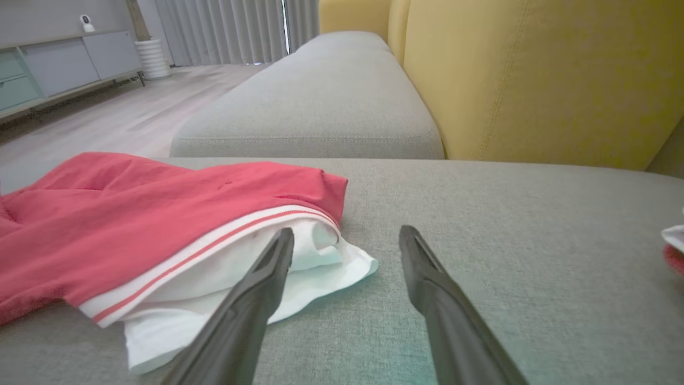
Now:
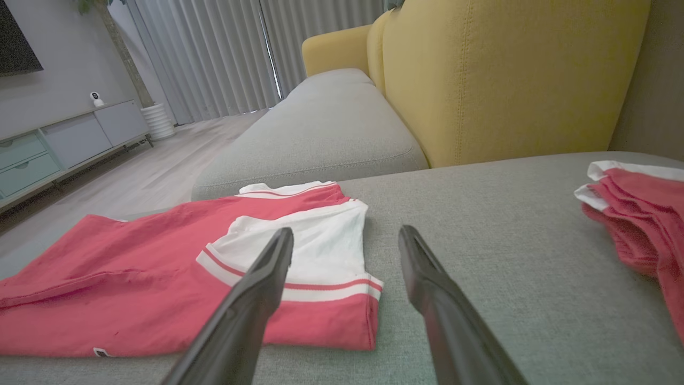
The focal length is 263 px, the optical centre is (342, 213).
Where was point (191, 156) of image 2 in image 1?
[184, 103]
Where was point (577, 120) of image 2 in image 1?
[626, 131]
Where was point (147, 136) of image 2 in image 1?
[140, 73]
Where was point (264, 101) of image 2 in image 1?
[270, 54]
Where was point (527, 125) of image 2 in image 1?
[571, 127]
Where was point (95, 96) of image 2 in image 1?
[85, 20]
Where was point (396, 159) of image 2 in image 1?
[411, 141]
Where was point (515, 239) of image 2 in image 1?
[574, 279]
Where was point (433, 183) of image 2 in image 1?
[461, 180]
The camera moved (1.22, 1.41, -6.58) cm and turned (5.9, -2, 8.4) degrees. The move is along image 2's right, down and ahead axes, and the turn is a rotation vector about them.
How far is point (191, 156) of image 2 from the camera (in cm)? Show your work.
In image 1: (184, 103)
Lens distortion: small
Without the rotation = (184, 103) rotated by (-5.9, 2, -8.4) degrees = (189, 157)
Shift in x = 189 - 191 = -2 px, too small to triangulate
Estimated depth ≈ 213.8 cm
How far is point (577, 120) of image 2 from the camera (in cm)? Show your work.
In image 1: (626, 131)
Lens distortion: too large to triangulate
Estimated depth ≈ 43.1 cm
